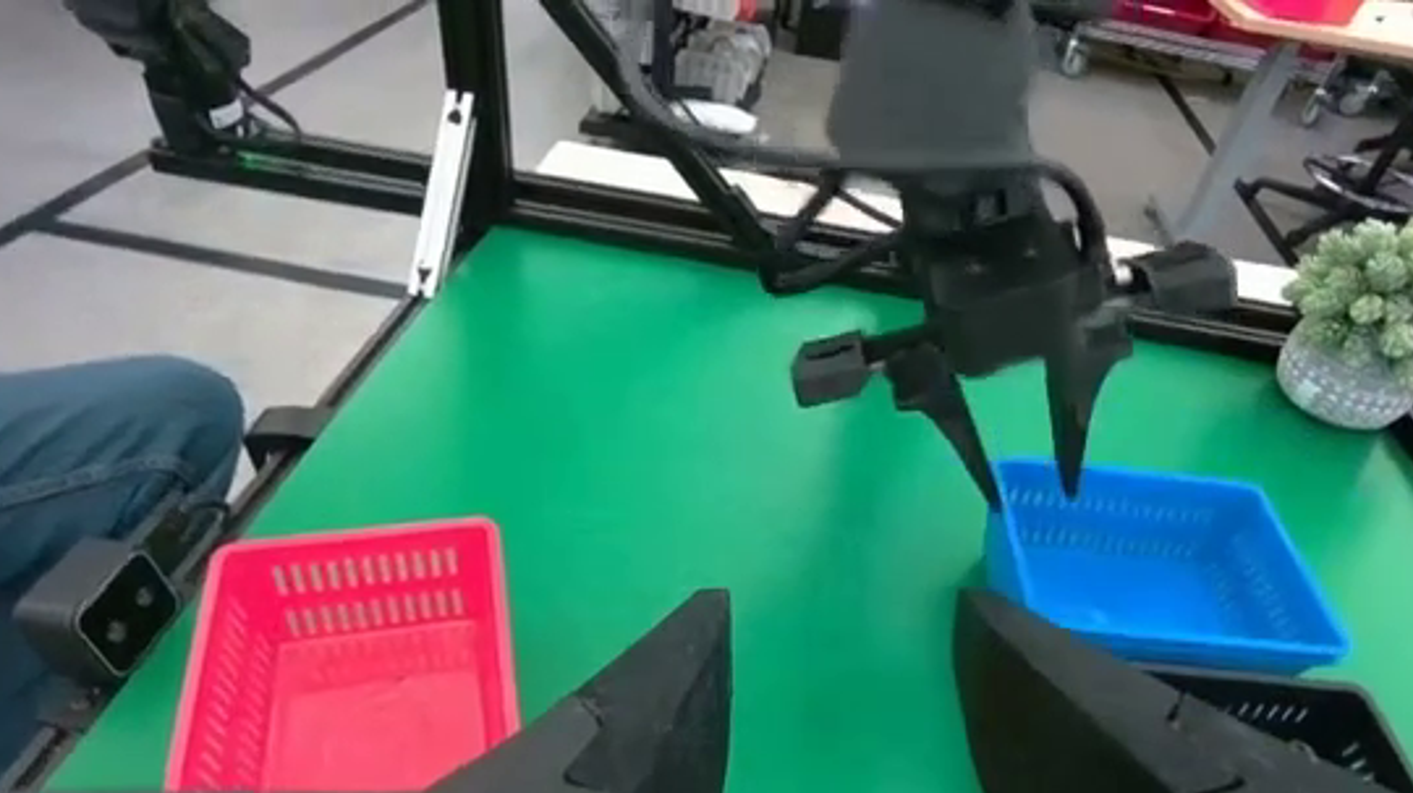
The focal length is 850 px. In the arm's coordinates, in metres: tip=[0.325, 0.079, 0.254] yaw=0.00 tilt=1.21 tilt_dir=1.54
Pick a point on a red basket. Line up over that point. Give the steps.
Red basket: at (351, 684)
Going straight down, the gripper lands: below the image
Offset right in the image ≈ -0.172 m
Offset up in the image ≈ 0.149 m
Image right, in the arm's axes = (cos(yaw), sin(yaw)) = (cos(0.00), sin(0.00)) = (1.000, 0.000)
Image up, in the arm's axes = (-sin(yaw), cos(yaw)) = (0.000, 1.000)
Move = offset right · image right + offset up · image up = -0.172 · (1.000, 0.000) + 0.149 · (0.000, 1.000) = (-0.172, 0.149) m
New position = tip + move = (0.325, 0.079) + (-0.172, 0.149) = (0.153, 0.228) m
Length of the move = √((-0.172)² + 0.149²) = 0.228 m
Lined up before moving (within 0.02 m)? 0.228 ≥ 0.02, so no
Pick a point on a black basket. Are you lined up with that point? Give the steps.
Black basket: at (1317, 715)
Going straight down, the gripper lands: below the image
Offset right in the image ≈ 0.245 m
Offset up in the image ≈ 0.136 m
Image right, in the arm's axes = (cos(yaw), sin(yaw)) = (cos(0.00), sin(0.00)) = (1.000, 0.000)
Image up, in the arm's axes = (-sin(yaw), cos(yaw)) = (0.000, 1.000)
Move = offset right · image right + offset up · image up = 0.245 · (1.000, 0.000) + 0.136 · (0.000, 1.000) = (0.245, 0.136) m
New position = tip + move = (0.325, 0.079) + (0.245, 0.136) = (0.570, 0.215) m
Length of the move = √(0.245² + 0.136²) = 0.280 m
Lined up (within 0.02 m)? 0.280 ≥ 0.02, so no
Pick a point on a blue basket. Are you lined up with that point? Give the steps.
Blue basket: at (1155, 563)
Going straight down, the gripper lands: below the image
Offset right in the image ≈ 0.232 m
Offset up in the image ≈ 0.260 m
Image right, in the arm's axes = (cos(yaw), sin(yaw)) = (cos(0.00), sin(0.00)) = (1.000, 0.000)
Image up, in the arm's axes = (-sin(yaw), cos(yaw)) = (0.000, 1.000)
Move = offset right · image right + offset up · image up = 0.232 · (1.000, 0.000) + 0.260 · (0.000, 1.000) = (0.232, 0.260) m
New position = tip + move = (0.325, 0.079) + (0.232, 0.260) = (0.557, 0.339) m
Length of the move = √(0.232² + 0.260²) = 0.348 m
Lined up (within 0.02 m)? 0.348 ≥ 0.02, so no
